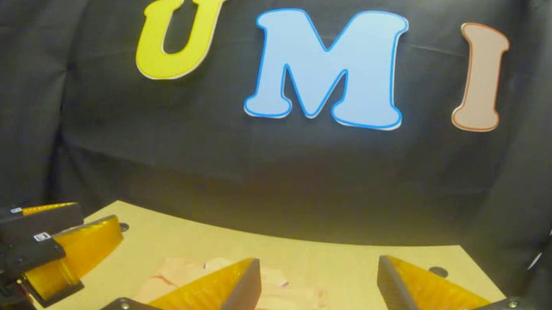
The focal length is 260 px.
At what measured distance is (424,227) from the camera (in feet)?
1.80

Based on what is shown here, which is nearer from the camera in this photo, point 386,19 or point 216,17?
point 386,19

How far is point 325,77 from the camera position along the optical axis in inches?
19.78

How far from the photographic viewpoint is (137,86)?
2.003ft

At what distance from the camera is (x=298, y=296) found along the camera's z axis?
1.331ft

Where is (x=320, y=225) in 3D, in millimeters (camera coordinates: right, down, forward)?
(107, 200, 596)

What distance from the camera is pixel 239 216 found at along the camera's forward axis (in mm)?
628

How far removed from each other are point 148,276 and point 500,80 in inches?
36.69

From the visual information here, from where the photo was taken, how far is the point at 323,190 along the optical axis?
567 millimetres

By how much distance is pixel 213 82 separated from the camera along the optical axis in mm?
568

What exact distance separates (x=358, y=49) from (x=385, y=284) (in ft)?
1.66

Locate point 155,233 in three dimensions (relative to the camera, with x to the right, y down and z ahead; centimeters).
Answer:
(-32.1, 22.5, 57.3)

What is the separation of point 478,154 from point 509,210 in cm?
21.8

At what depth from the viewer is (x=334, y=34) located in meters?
0.48

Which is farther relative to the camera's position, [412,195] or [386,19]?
[412,195]

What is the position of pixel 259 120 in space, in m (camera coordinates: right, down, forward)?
(-0.038, -0.087, 0.557)

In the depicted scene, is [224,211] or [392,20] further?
[224,211]

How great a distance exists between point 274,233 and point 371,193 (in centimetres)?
27.4

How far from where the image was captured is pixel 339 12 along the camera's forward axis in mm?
470

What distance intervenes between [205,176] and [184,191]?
88 millimetres

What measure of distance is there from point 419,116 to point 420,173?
151 mm
